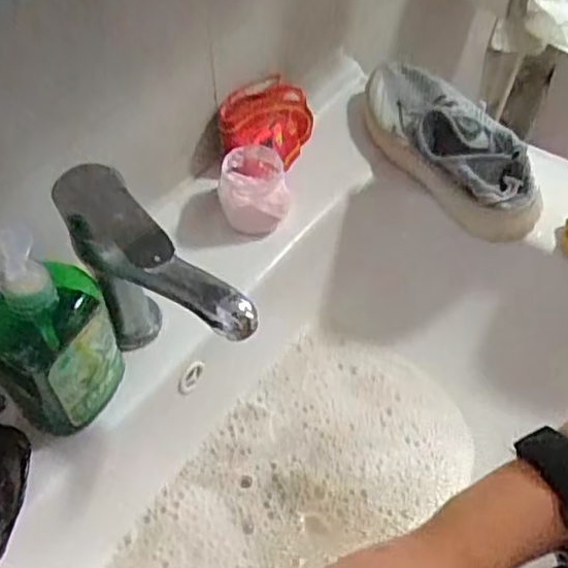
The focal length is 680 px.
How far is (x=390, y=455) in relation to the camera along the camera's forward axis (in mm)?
611

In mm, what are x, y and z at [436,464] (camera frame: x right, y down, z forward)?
(135, 160, 608)

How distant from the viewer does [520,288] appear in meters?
0.631

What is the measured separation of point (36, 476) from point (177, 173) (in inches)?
11.45

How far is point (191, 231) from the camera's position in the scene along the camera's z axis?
61.3 cm

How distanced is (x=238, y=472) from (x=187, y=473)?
0.149 ft

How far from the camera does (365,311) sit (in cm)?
66.8

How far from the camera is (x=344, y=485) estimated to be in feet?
1.949

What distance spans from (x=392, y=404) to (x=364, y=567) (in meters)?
0.303

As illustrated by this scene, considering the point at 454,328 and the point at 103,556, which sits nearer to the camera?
the point at 103,556

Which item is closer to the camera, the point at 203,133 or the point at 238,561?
the point at 238,561

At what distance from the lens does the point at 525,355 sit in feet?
2.082

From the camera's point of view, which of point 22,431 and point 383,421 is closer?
point 22,431

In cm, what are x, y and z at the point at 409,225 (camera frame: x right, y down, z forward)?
(12.0, -5.6, 65.4)

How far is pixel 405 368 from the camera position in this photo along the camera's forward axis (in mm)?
660

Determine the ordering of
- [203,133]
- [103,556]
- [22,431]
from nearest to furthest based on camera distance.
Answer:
[22,431] → [103,556] → [203,133]

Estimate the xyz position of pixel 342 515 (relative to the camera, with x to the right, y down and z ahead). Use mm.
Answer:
(50, 197, 580)

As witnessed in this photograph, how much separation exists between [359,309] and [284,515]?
207 mm

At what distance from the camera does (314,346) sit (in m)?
0.674

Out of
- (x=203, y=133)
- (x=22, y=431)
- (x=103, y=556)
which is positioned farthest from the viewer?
(x=203, y=133)

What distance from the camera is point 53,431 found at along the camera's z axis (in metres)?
0.494

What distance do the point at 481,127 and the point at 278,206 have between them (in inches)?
7.60

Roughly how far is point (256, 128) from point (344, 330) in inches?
8.36
